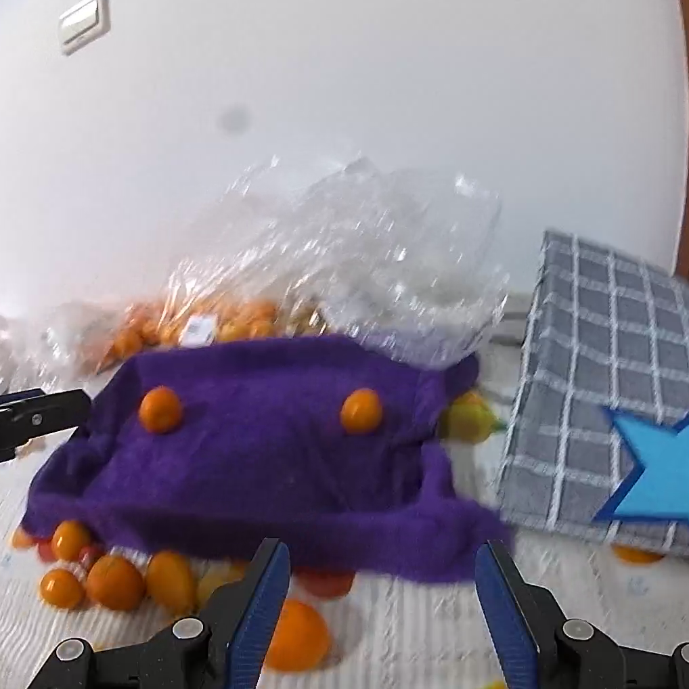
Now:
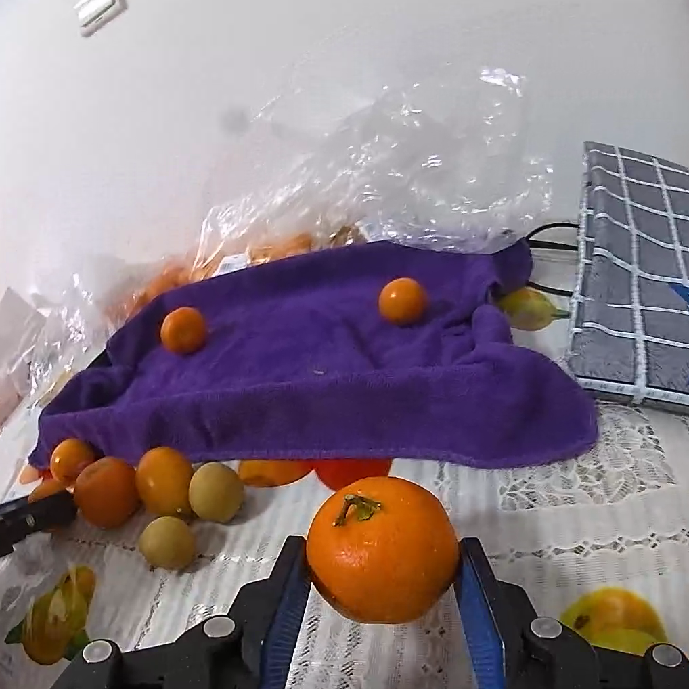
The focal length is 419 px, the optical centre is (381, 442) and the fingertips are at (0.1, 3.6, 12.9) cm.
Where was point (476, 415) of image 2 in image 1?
[418, 554]
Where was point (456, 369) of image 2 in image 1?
[404, 522]
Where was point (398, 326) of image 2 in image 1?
[356, 437]
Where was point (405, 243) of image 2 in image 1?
[365, 344]
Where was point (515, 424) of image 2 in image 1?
[448, 560]
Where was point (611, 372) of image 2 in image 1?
[529, 511]
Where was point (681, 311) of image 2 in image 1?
[603, 438]
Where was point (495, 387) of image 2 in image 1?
[434, 537]
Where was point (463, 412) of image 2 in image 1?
[408, 551]
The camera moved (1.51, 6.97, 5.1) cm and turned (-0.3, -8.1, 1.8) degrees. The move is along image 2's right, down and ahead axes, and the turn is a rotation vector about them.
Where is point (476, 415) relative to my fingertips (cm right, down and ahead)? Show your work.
Match in image 1: (418, 554)
Lens distortion: small
Without the rotation = (418, 554) rotated by (0.3, 8.1, -1.8) degrees = (482, 552)
Disparity in y = 552 - 415 = 137 px
Pixels from centre = 552 - 442 = 110 px
Depth = (focal length · move down - pixels from centre · move ahead) / disparity = (419 · 6.97 - 110 · 5.1) / 137 = (2920.43 - 561) / 137 = 2359.43 / 137 = 17.2 cm
Right of the camera = (x - centre x) · depth / focal length = (476 - 381) · 17.2 / 419 = 3.9 cm
Down from the camera = (y - centre y) · depth / focal length = (415 - 442) · 17.2 / 419 = -1.1 cm
Offset = (right, down, depth) - fingertips = (3.9, -1.1, 17.2) - (0.1, 3.6, 12.9) = (3.8, -4.7, 4.3) cm
Between the fingers? no
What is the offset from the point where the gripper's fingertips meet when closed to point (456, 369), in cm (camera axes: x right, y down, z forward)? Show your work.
Match in image 1: (404, 522)
Lens distortion: small
Without the rotation = (404, 522) rotated by (0.3, 8.1, -1.8) degrees = (467, 519)
Disparity in y = 519 - 369 = 150 px
Pixels from centre = 519 - 442 = 77 px
Depth = (focal length · move down - pixels from centre · move ahead) / disparity = (419 · 6.97 - 77 · 5.1) / 150 = (2920.43 - 392.7) / 150 = 2527.73 / 150 = 16.9 cm
Right of the camera = (x - centre x) · depth / focal length = (456 - 381) · 16.9 / 419 = 3.0 cm
Down from the camera = (y - centre y) · depth / focal length = (369 - 442) · 16.9 / 419 = -2.9 cm
Offset = (right, down, depth) - fingertips = (3.0, -2.9, 16.9) - (0.1, 3.6, 12.9) = (2.9, -6.5, 4.0) cm
Between the fingers? no
